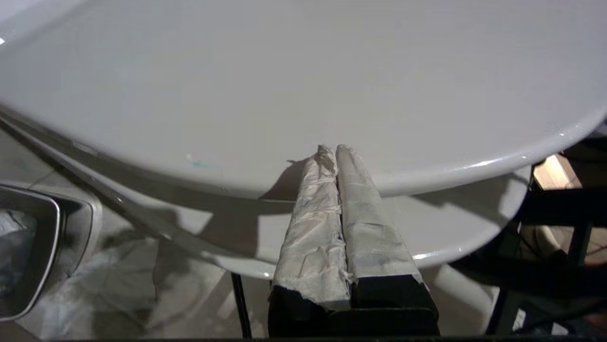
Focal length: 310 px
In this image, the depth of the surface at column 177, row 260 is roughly 0.761 m.
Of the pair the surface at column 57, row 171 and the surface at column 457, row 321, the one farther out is the surface at column 57, row 171.
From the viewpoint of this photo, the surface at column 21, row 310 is 0.406 m away.
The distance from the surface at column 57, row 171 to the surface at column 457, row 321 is 0.906 m.
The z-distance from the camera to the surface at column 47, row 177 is 0.678 m.
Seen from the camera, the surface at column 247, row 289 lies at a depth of 0.811 m.
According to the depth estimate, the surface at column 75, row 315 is 0.666 m from the camera.
